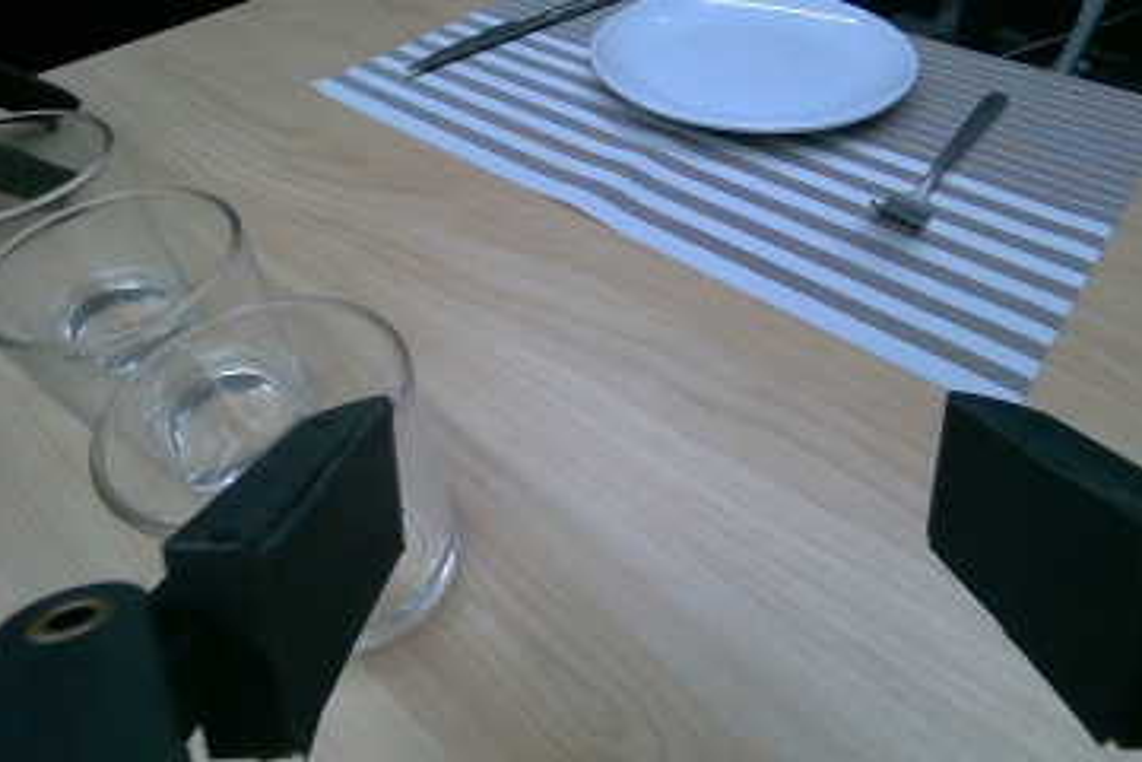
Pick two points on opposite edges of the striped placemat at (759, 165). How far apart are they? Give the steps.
Real span ≈ 44.9 cm
Edge pixels: (367, 61), (1100, 257)
Apparent span = √((1100 - 367)² + (257 - 61)²) = 759 px
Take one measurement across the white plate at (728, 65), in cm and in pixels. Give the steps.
Real span ≈ 19.4 cm
Edge pixels: (594, 66), (915, 66)
Apparent span = 915 - 594 = 321 px
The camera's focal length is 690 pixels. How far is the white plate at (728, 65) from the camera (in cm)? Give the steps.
Depth = focal length · real span / apparent span = 690 · 19.4 / 321 = 41.7 cm
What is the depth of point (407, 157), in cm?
38.8
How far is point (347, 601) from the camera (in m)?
0.075
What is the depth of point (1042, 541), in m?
0.074
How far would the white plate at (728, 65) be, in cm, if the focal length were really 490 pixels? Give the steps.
Depth = focal length · real span / apparent span = 490 · 19.4 / 321 = 29.6 cm
